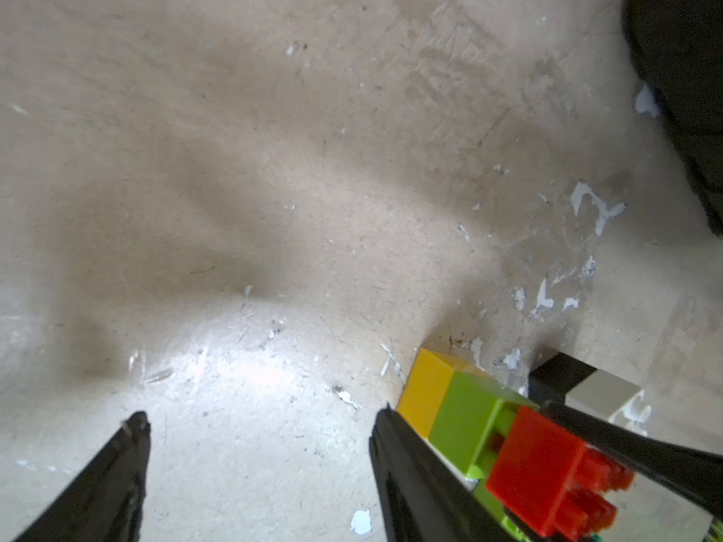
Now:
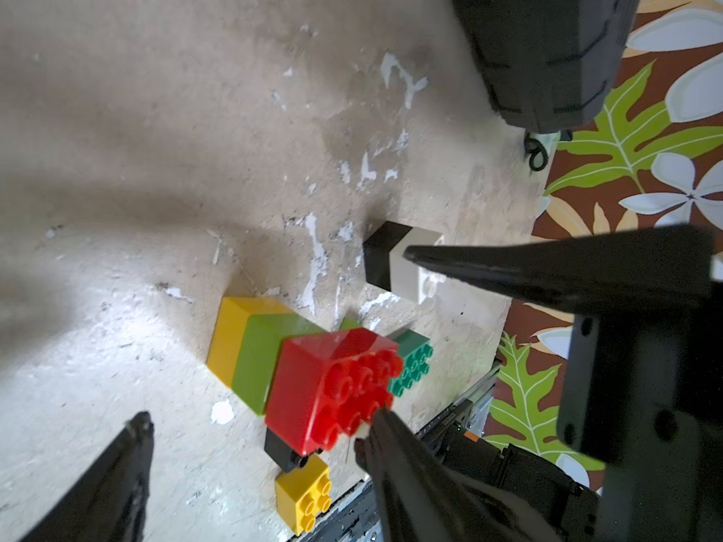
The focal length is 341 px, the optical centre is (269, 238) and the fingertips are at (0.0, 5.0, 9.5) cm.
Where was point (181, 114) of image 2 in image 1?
[380, 245]
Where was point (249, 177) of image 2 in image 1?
[425, 299]
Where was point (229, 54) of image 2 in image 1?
[426, 195]
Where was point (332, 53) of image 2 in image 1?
[521, 187]
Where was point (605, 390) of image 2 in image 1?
out of view
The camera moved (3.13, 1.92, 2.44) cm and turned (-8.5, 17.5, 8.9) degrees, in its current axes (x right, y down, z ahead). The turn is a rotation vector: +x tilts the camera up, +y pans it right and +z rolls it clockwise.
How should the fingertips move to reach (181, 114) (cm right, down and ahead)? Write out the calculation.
In image 1: (380, 245)
Lens distortion: small
Without the rotation = (380, 245) rotated by (8.5, -17.5, -8.9) degrees = (269, 186)
Shift in x = 269 - 181 = 88 px
Pixels from centre = 269 - 269 = 0 px
Depth = (focal length * move right - pixels from centre * move ahead) / shift = (341 * 3.13 - 0 * 2.44) / 88 = (1067.33 - 0) / 88 = 1067.33 / 88 = 12.1 cm
Right of the camera: about -3.1 cm
Down from the camera: about -4.2 cm
Offset = (right, down, depth) - fingertips = (-3.1, -4.2, 12.1) - (0.0, 5.0, 9.5) = (-3.1, -9.2, 2.6) cm
Between the fingers? no
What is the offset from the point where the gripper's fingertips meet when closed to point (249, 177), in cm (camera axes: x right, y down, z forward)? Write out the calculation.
In image 1: (425, 299)
Lens distortion: small
Without the rotation = (425, 299) rotated by (8.5, -17.5, -8.9) degrees = (314, 230)
Shift in x = 314 - 249 = 65 px
Pixels from centre = 314 - 269 = 45 px
Depth = (focal length * move right - pixels from centre * move ahead) / shift = (341 * 3.13 - 45 * 2.44) / 65 = (1067.33 - 109.8) / 65 = 957.53 / 65 = 14.7 cm
Right of the camera = (x - centre x) * depth / focal length = (249 - 269) * 14.7 / 341 = -0.9 cm
Down from the camera = (y - centre y) * depth / focal length = (177 - 238) * 14.7 / 341 = -2.6 cm
Offset = (right, down, depth) - fingertips = (-0.9, -2.6, 14.7) - (0.0, 5.0, 9.5) = (-0.9, -7.6, 5.2) cm
Between the fingers? no
